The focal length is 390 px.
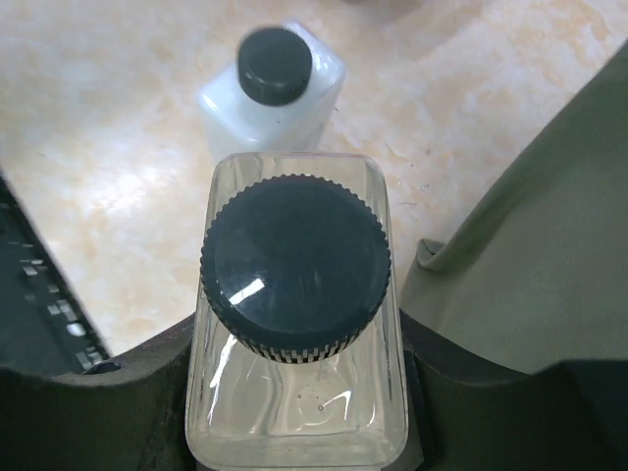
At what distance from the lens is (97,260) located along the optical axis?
315 mm

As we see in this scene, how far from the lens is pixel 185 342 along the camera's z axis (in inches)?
3.55

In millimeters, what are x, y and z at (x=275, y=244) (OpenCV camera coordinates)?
(-7, 1, 70)

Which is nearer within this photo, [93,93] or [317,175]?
[317,175]

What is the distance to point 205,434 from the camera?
2.92 inches

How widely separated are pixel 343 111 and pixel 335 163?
0.299 meters

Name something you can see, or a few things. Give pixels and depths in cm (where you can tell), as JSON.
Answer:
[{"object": "white bottle", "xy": [272, 98], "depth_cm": 18.1}, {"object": "clear bottle", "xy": [294, 260]}]

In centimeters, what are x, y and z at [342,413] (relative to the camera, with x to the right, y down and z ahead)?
(0.6, 3.4, 7.5)

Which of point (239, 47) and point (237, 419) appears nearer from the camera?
point (237, 419)

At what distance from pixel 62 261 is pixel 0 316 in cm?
5.7

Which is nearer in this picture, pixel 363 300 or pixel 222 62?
pixel 363 300

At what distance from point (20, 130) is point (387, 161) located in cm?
32.7

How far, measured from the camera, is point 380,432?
76mm

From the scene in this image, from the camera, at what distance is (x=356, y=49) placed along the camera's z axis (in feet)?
1.285

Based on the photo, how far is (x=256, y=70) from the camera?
0.176m

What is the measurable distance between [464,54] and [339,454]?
442 millimetres

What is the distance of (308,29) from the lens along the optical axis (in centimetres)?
38.9

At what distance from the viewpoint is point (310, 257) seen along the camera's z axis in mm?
70
